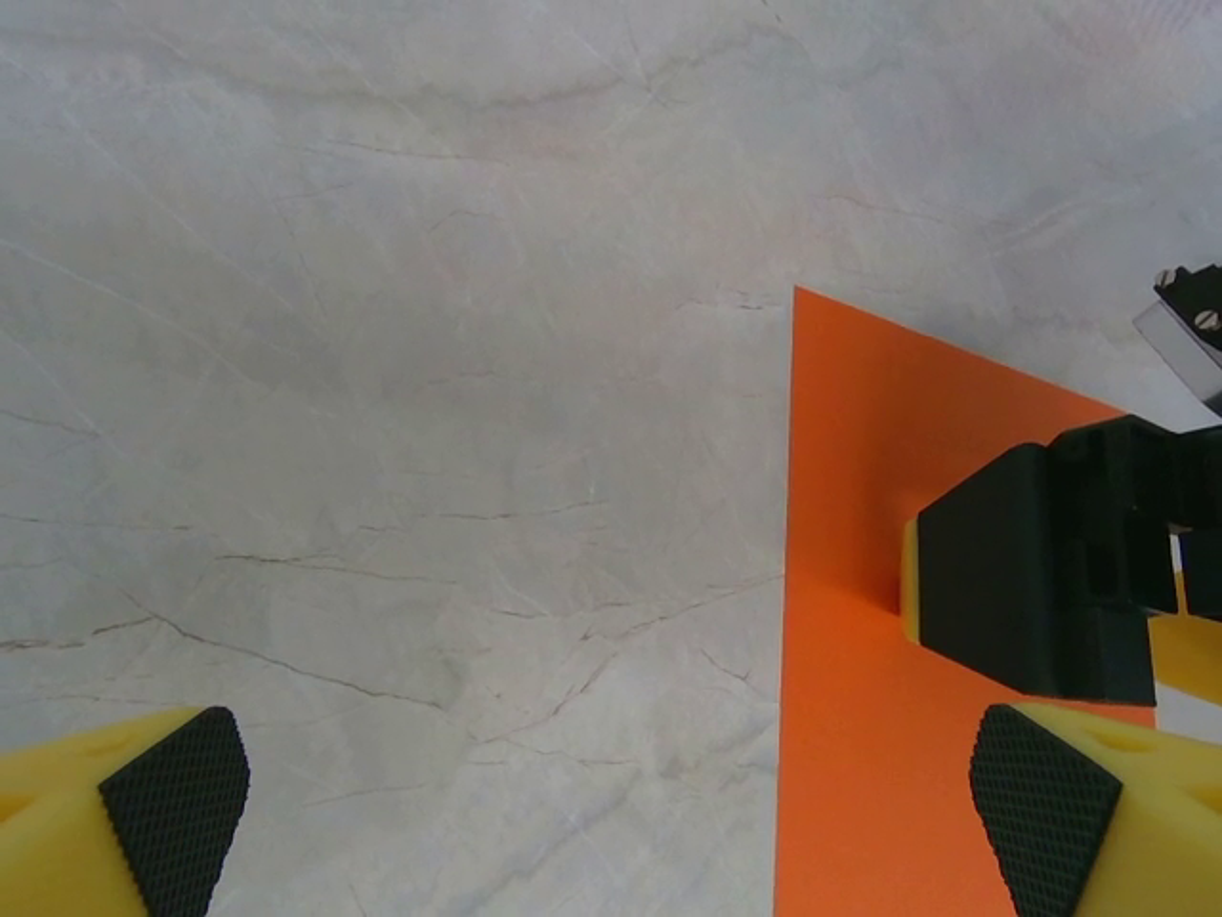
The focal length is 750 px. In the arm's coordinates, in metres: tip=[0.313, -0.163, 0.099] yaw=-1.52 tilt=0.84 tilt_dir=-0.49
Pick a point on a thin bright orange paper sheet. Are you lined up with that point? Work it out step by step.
Thin bright orange paper sheet: pixel (902, 411)
Spot straight below the gripper: (416, 702)
Error right in the picture ≈ 0.160 m
Error up in the picture ≈ 0.087 m
Picture right, in the arm's axes = (cos(yaw), sin(yaw)) = (cos(-1.52), sin(-1.52)) = (0.051, -0.999)
Picture up, in the arm's axes = (-sin(yaw), cos(yaw)) = (0.999, 0.051)
Move = error right × picture right + error up × picture up = 0.160 × (0.051, -0.999) + 0.087 × (0.999, 0.051) = (0.095, -0.155) m
Target = tip + move = (0.313, -0.163) + (0.095, -0.155) = (0.408, -0.318) m
Distance to move = √(0.095² + (-0.155)²) = 0.182 m
Lined up (within 0.02 m)? 0.182 ≥ 0.02, so no
